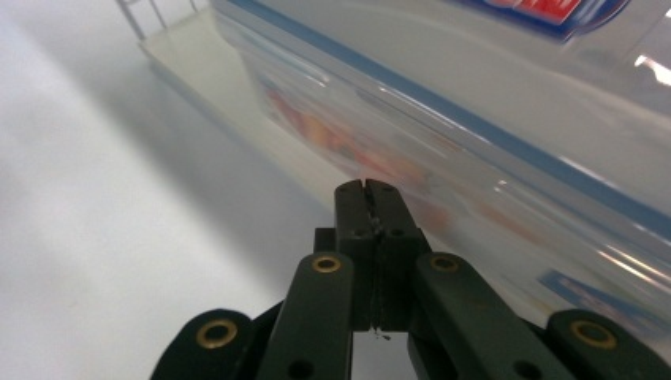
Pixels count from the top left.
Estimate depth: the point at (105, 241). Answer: approx. 16.2 centimeters
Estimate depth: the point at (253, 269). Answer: approx. 15.1 centimeters
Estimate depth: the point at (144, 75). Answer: approx. 22.2 centimeters
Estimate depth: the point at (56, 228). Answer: approx. 16.7 centimeters
